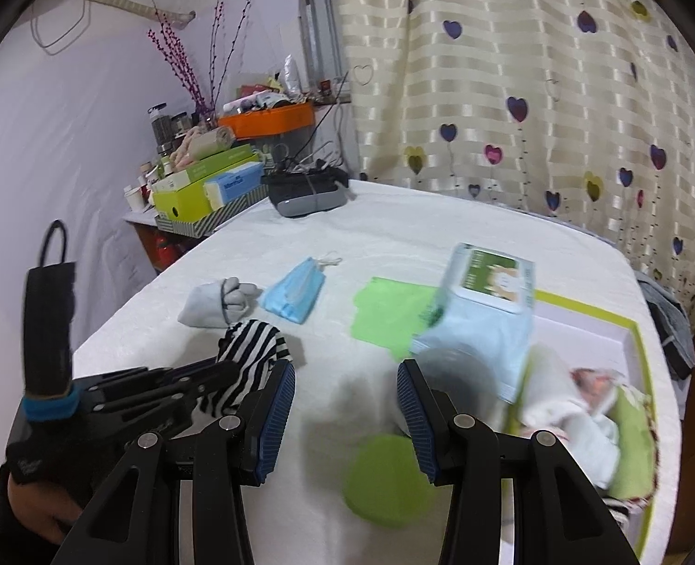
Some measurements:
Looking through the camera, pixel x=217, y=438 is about 66 millimetres away.
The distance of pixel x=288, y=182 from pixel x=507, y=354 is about 451 millimetres.
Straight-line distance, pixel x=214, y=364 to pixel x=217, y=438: 133 millimetres.
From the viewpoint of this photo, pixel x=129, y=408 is 107 millimetres away.
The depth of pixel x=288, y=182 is 494 millimetres.
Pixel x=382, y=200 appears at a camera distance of 530 millimetres.
